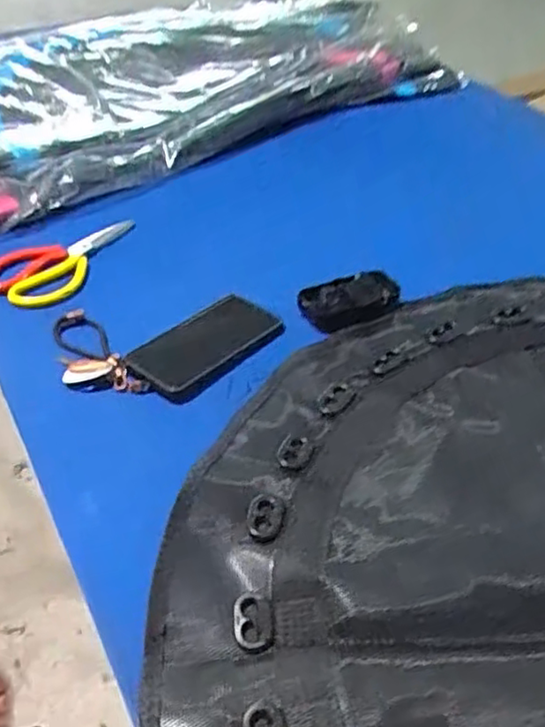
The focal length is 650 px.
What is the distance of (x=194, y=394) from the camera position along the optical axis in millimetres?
612

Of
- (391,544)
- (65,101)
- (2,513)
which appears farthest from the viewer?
(2,513)

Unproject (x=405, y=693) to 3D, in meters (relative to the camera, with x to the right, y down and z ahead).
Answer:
(0.085, 0.212, 0.402)

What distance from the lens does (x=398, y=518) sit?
0.502 meters

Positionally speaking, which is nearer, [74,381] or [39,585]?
[74,381]

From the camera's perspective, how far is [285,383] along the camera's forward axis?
24.88 inches

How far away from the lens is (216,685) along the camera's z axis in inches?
15.66

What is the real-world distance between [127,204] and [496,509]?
25.60 inches

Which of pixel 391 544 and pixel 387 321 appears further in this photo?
pixel 387 321

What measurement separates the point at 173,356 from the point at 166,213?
0.369m

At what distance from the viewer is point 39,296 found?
2.412 feet

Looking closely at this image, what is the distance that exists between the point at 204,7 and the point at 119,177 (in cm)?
105.8

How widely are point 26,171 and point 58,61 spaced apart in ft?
1.621

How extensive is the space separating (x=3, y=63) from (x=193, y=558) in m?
1.056

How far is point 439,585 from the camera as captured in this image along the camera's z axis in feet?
1.518

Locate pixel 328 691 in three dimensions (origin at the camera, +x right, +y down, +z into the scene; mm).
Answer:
(36, 206, 392)

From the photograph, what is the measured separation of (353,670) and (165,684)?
0.406 feet

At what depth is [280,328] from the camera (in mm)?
695

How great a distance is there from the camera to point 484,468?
552 millimetres

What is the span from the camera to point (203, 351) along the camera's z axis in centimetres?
64.8

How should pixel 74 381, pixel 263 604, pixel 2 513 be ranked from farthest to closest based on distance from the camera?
pixel 2 513 > pixel 74 381 > pixel 263 604

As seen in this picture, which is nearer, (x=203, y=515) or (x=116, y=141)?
(x=203, y=515)

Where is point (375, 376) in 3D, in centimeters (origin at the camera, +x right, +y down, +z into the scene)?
(9.9, 1.5, 64.7)
